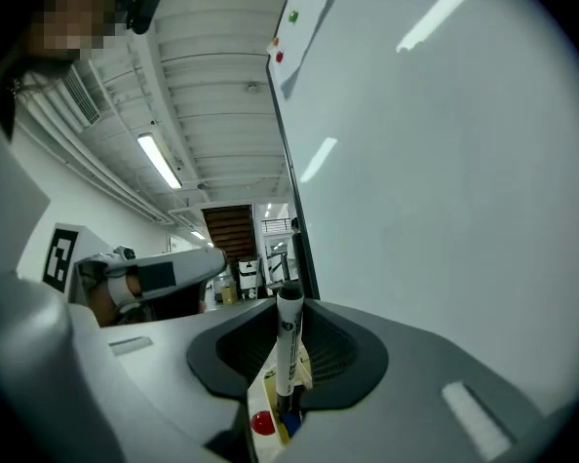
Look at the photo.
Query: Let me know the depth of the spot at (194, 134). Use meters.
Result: It's about 1.270 m away.
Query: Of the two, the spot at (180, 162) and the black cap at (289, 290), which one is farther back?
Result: The spot at (180, 162) is further away.
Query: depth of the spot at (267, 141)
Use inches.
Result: It's about 65.8 in away.
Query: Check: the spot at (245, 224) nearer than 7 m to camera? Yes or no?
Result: yes
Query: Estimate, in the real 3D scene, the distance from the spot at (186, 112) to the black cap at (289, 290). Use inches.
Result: That's roughly 69.5 in.
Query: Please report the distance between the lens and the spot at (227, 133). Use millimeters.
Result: Maybe 1405 mm.
